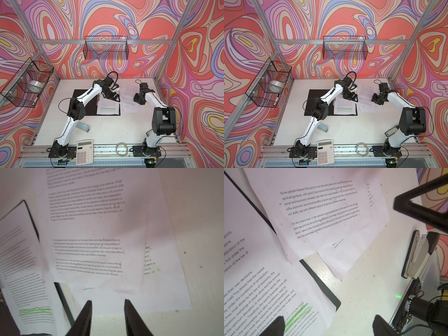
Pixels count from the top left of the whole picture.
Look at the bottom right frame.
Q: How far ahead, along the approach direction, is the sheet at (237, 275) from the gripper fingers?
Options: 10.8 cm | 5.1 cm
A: 5.1 cm
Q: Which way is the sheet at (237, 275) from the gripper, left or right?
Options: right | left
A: left
